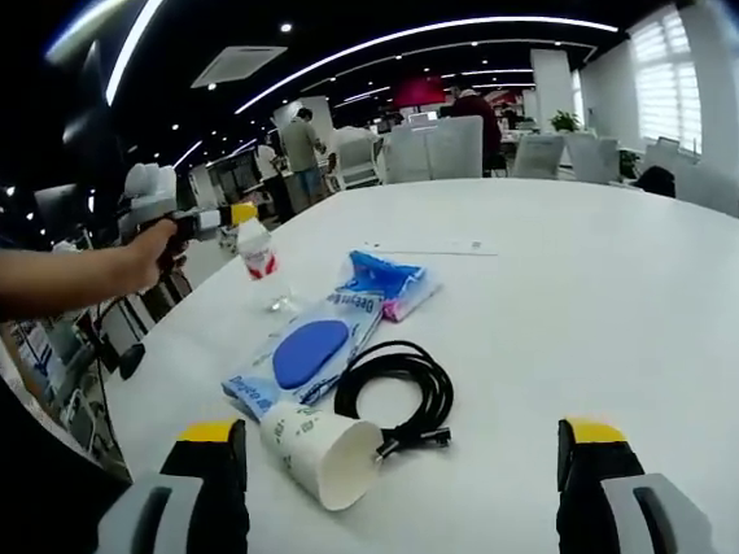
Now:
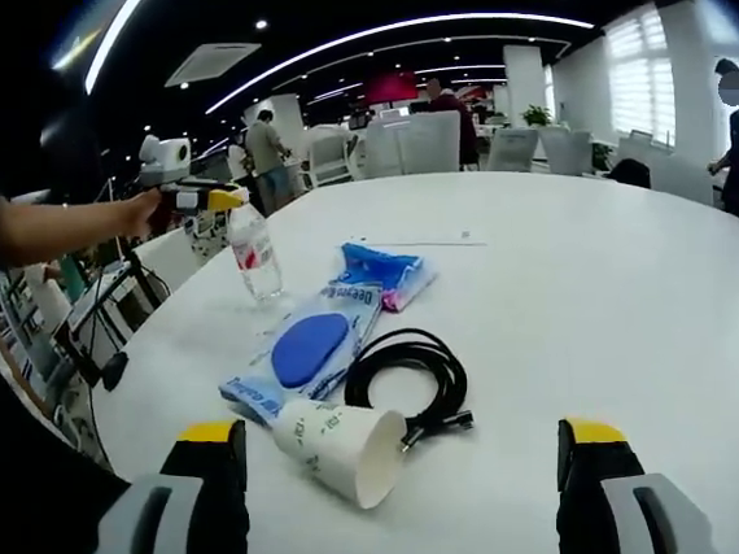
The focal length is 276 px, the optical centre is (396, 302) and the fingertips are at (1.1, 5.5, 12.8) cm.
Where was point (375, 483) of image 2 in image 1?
[343, 487]
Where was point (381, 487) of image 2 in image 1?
[351, 492]
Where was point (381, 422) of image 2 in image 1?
[349, 432]
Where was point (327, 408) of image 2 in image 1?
[307, 412]
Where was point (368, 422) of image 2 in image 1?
[338, 430]
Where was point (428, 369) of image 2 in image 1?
[415, 380]
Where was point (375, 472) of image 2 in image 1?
[342, 478]
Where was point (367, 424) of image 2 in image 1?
[336, 433]
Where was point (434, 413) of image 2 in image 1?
[414, 426]
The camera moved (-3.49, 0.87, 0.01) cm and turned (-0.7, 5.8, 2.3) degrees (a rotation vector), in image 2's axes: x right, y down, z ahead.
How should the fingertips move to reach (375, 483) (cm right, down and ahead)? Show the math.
Same point in image 1: (343, 487)
Lens distortion: too large to triangulate
Estimated depth ≈ 16.6 cm
Right of the camera ≈ -1.5 cm
Down from the camera ≈ 12.9 cm
From the fingertips = (right, down, depth) − fingertips = (-1.5, 12.9, 16.6) − (1.1, 5.5, 12.8) = (-2.6, 7.4, 3.8) cm
Between the fingers? no
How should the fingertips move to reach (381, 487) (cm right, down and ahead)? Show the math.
Same point in image 1: (351, 492)
Lens distortion: too large to triangulate
Estimated depth ≈ 17.2 cm
Right of the camera ≈ -1.1 cm
Down from the camera ≈ 13.7 cm
From the fingertips = (right, down, depth) − fingertips = (-1.1, 13.7, 17.2) − (1.1, 5.5, 12.8) = (-2.2, 8.2, 4.4) cm
Between the fingers? no
